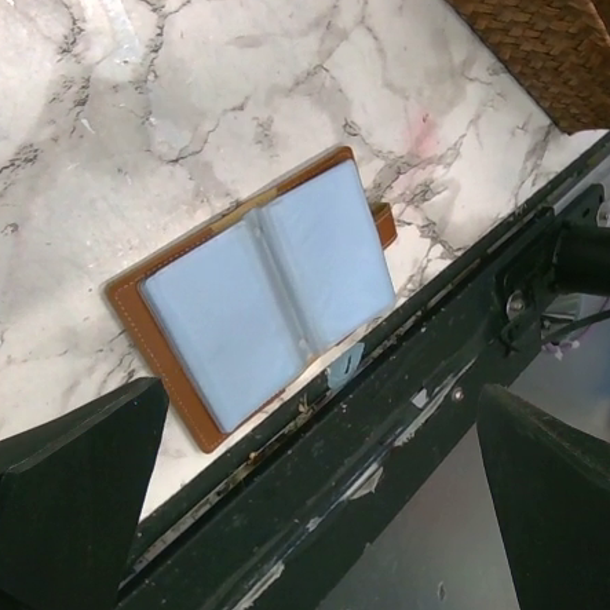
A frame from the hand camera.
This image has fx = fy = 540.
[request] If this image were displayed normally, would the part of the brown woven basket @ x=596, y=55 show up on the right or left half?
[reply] Right.
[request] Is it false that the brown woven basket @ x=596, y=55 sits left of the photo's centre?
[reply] Yes.
